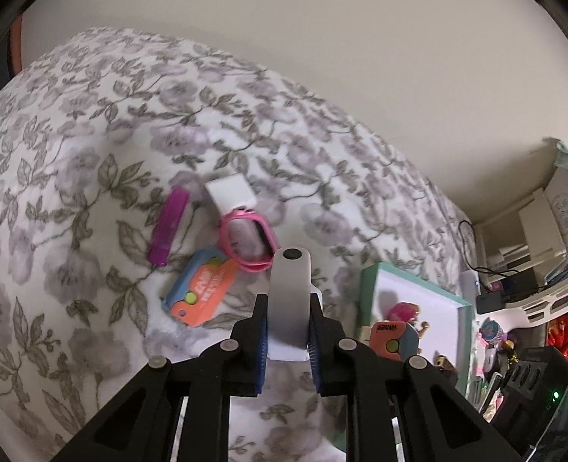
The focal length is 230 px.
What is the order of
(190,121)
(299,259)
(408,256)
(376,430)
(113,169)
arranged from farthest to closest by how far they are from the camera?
(408,256) → (190,121) → (113,169) → (299,259) → (376,430)

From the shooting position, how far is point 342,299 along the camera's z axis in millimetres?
252

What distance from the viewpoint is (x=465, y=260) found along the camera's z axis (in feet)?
1.392

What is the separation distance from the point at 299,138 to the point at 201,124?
14.3cm

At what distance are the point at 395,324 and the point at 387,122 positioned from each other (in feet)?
1.420

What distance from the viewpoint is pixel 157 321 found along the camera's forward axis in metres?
0.168

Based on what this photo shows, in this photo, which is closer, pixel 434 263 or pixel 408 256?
pixel 408 256

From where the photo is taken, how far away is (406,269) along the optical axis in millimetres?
318

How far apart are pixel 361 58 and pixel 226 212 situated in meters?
0.401

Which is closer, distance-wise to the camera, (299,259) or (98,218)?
(299,259)

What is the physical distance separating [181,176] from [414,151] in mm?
494

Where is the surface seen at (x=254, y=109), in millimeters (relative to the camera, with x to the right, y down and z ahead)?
(-45, -185, 319)

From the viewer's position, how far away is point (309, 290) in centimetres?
10.8

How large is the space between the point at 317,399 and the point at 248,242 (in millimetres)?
182

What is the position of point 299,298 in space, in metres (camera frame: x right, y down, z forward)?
(0.007, 0.032, 0.106)

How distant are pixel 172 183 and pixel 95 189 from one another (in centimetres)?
9.1

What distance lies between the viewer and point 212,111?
28.4cm

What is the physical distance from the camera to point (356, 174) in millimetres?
349

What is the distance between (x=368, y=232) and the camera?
30.8 centimetres

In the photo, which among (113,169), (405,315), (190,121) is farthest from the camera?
(190,121)

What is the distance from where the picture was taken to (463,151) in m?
0.419

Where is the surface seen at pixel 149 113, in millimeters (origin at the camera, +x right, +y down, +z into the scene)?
(-178, -159, 244)

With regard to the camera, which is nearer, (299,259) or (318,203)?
(299,259)
